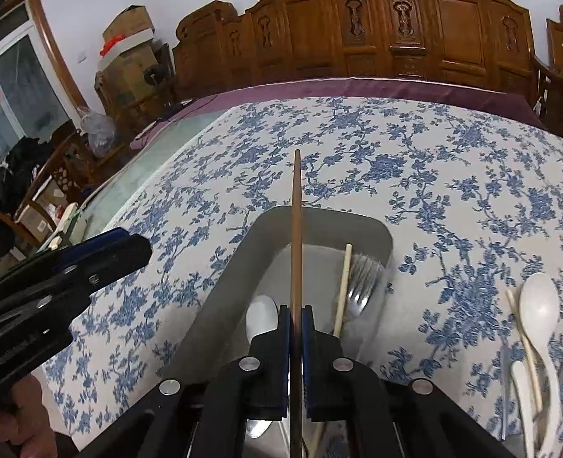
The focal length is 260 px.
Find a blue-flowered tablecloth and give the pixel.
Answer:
(442, 171)

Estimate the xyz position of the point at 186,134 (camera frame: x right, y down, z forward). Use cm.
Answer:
(-27.1, -27.3, 66.0)

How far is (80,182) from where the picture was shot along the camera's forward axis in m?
1.254

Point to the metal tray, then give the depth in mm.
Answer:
[230,278], 210 mm

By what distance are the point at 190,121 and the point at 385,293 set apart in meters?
0.776

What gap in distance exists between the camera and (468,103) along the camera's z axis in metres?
0.619

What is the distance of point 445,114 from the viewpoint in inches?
15.08

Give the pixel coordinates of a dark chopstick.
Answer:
(295, 237)

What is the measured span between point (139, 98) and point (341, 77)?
1.314m

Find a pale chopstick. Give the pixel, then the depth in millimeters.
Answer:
(343, 291), 201 millimeters

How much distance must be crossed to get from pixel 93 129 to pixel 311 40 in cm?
145.6

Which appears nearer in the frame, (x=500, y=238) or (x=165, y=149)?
(x=500, y=238)

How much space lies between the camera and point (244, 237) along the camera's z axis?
221 mm

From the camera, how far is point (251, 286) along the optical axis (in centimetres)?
23.8

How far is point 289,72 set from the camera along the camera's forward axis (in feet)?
3.763

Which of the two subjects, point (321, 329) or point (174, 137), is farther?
point (174, 137)

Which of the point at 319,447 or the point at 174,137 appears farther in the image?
the point at 174,137

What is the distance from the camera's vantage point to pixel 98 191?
0.620 m

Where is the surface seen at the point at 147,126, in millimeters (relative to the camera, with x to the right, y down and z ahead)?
(-901, -702, 1448)

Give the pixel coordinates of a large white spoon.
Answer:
(539,303)

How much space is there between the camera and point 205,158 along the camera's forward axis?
1.616 ft

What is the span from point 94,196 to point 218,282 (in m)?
0.685
